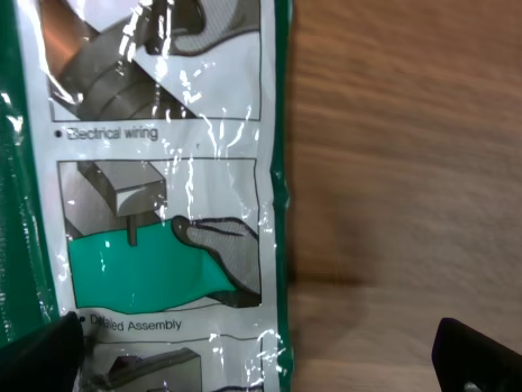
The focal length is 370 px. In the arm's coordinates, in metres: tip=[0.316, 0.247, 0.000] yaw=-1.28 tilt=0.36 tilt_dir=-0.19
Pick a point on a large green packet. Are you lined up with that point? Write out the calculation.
Large green packet: at (108, 100)
Going straight down, the gripper lands at: (252, 320)
Gap right in the image ≈ -0.036 m
Gap up in the image ≈ 0.060 m
Image right, in the arm's axes = (cos(yaw), sin(yaw)) = (cos(-1.28), sin(-1.28)) = (0.287, -0.958)
Image up, in the arm's axes = (-sin(yaw), cos(yaw)) = (0.958, 0.287)
Move = gap right × image right + gap up × image up = -0.036 × (0.287, -0.958) + 0.060 × (0.958, 0.287) = (0.047, 0.052) m
New position = tip + move = (0.316, 0.247) + (0.047, 0.052) = (0.363, 0.299) m
Length of the move = √(0.047² + 0.052²) = 0.070 m
Lined up (within 0.02 m)? 0.070 ≥ 0.02, so no
